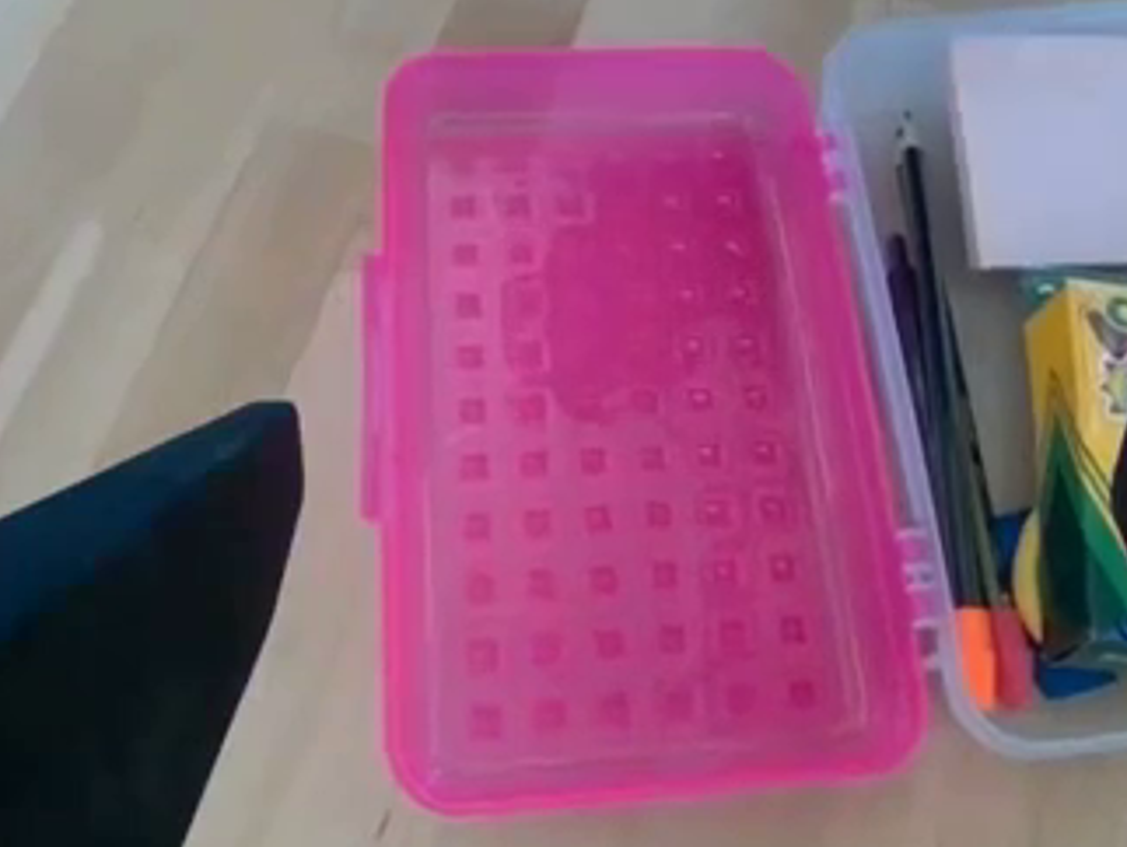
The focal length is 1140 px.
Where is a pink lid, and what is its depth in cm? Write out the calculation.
Pixel: (642, 446)
Edges: (608, 49), (671, 799)
Size in the image = √((671 - 608)² + (799 - 49)²) = 753 px
Real size ≈ 22.2 cm
Distance from the camera = focal length × real size / size in the image = 1140 × 22.2 / 753 = 33.6 cm
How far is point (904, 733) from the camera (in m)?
0.28
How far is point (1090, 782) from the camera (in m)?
0.29
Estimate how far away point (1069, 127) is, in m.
0.35
